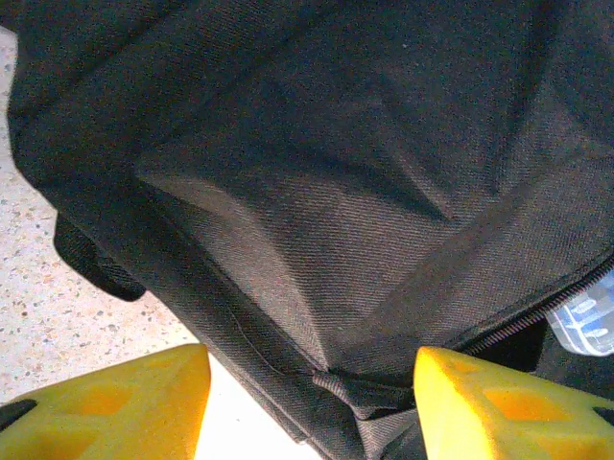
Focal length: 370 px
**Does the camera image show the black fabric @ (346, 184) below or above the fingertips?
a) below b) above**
b) above

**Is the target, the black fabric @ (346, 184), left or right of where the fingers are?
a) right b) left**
a) right

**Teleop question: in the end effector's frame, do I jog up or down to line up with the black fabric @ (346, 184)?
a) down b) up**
b) up

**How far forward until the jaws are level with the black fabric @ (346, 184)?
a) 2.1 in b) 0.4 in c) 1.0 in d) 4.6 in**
a) 2.1 in

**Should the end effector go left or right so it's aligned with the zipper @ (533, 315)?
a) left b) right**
b) right

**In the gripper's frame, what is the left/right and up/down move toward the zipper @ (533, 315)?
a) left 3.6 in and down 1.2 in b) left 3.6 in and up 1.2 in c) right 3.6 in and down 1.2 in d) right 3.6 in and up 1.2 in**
c) right 3.6 in and down 1.2 in

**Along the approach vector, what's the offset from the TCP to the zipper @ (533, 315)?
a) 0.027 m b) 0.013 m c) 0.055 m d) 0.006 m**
c) 0.055 m

